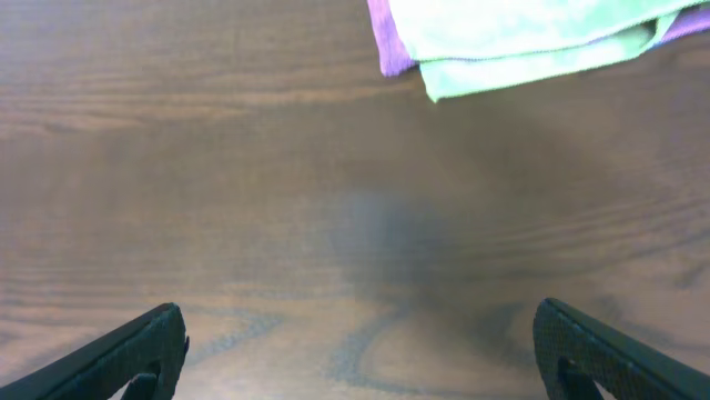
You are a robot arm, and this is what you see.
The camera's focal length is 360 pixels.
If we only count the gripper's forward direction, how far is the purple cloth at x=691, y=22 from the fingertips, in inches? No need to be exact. About 10in along the axis.
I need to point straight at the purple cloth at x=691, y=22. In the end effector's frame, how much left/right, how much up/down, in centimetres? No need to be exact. Move the gripper 27cm to the right and 8cm up.
